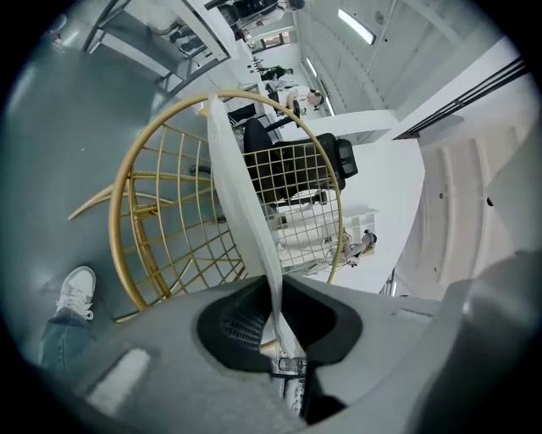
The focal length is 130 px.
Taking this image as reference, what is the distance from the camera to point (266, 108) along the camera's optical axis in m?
0.99

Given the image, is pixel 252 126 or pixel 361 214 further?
pixel 361 214

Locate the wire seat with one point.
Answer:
(183, 245)

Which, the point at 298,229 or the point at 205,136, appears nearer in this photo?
the point at 205,136

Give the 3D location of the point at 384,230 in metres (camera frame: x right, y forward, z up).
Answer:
(2.414, 2.227, -0.305)

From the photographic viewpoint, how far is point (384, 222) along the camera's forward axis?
2.20 m

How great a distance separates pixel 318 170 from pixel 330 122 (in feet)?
3.51

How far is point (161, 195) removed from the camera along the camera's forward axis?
0.48 meters

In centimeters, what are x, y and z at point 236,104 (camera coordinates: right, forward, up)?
(-68.9, 203.8, 223.9)

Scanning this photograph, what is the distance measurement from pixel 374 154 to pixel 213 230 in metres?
3.08

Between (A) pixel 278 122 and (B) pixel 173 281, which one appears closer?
(B) pixel 173 281

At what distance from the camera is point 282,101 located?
134.5 centimetres

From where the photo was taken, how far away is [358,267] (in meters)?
2.50

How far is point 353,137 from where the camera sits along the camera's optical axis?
3.04 meters

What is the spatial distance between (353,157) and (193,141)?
126.2cm

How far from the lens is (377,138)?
1.84 meters

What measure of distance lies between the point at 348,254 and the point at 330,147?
1390 millimetres

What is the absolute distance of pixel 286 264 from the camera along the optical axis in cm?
198.3

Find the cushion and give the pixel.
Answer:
[240, 194]
